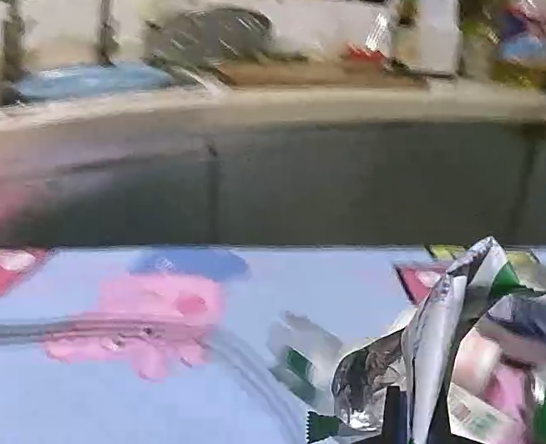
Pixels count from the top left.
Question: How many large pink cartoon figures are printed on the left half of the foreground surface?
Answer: There is one large pink cartoon figure.

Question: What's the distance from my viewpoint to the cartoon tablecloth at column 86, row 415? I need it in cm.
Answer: It's roughly 35.6 centimeters from the lens.

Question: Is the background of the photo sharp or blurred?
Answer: It is blurred.

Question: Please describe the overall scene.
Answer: A light blue surface printed with colourful cartoon designs fills the foreground, with a shiny, crumpled silver, white and green wrapper at the lower right. Other indistinct items lie around the wrapper. Behind the surface is a dark grey area, with a pale ledge and various cluttered objects above it.

